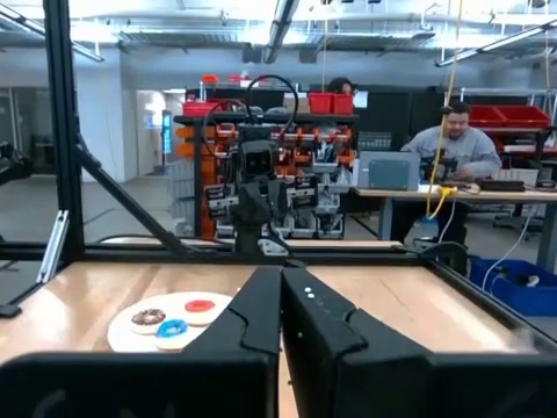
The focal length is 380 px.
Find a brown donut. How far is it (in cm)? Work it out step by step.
Pixel: (149, 317)
Edge pixels: (134, 316), (165, 316)
Size in pixels = 165 - 134 = 31 px
Physical size ≈ 4.1 cm
Distance = focal length · physical size / size in pixels = 380 · 4.1 / 31 = 50.3 cm
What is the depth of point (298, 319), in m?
0.08
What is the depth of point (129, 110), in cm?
492.7
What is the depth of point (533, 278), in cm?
240.0
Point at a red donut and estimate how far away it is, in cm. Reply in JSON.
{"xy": [200, 305], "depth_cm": 53.7}
